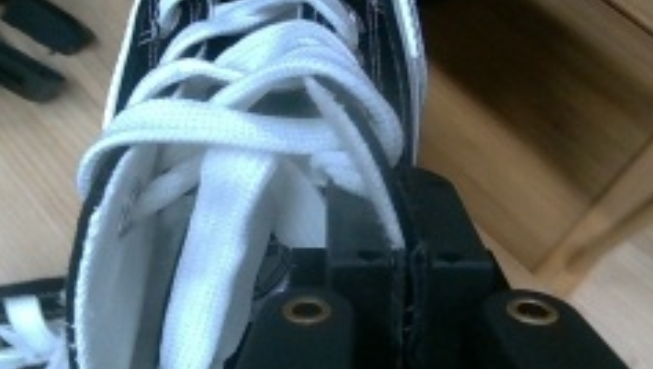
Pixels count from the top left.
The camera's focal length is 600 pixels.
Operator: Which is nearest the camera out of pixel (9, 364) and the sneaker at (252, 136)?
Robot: The sneaker at (252, 136)
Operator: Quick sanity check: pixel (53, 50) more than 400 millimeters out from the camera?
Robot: No
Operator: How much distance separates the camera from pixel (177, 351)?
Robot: Roughly 110 millimeters
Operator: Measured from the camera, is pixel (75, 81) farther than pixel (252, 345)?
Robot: Yes
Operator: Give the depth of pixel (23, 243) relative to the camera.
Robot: Roughly 289 millimeters
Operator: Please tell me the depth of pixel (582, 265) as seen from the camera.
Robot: Roughly 296 millimeters
